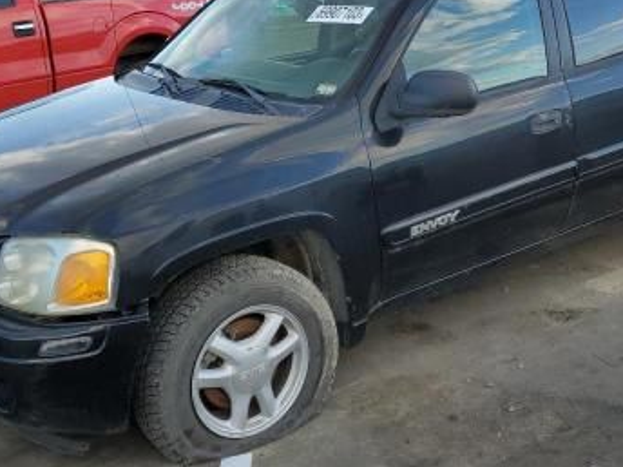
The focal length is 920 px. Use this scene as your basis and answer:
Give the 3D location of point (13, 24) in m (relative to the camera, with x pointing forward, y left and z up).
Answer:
(7.66, 2.49, 1.75)

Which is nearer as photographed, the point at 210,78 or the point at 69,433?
the point at 69,433

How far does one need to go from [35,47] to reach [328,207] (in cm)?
521

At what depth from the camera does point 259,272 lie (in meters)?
3.26

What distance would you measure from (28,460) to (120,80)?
1.87m

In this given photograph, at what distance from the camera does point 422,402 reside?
3.72 metres

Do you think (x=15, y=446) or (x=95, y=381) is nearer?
(x=95, y=381)

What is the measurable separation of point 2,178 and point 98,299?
662 mm

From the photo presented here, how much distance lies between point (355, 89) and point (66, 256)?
127 cm

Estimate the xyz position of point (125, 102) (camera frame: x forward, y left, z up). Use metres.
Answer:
(3.99, 0.81, 0.57)

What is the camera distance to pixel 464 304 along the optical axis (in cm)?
462

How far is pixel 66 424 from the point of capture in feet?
10.1

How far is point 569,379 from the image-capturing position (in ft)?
12.6

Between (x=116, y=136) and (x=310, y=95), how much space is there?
2.51 feet

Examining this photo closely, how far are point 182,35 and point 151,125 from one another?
119cm

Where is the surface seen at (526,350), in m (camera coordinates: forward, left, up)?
(4.11, -0.96, -0.52)

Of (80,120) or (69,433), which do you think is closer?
(69,433)

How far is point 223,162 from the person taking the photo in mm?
3205

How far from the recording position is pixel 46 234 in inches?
116

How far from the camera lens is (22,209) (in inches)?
120

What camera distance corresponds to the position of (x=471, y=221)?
384 centimetres
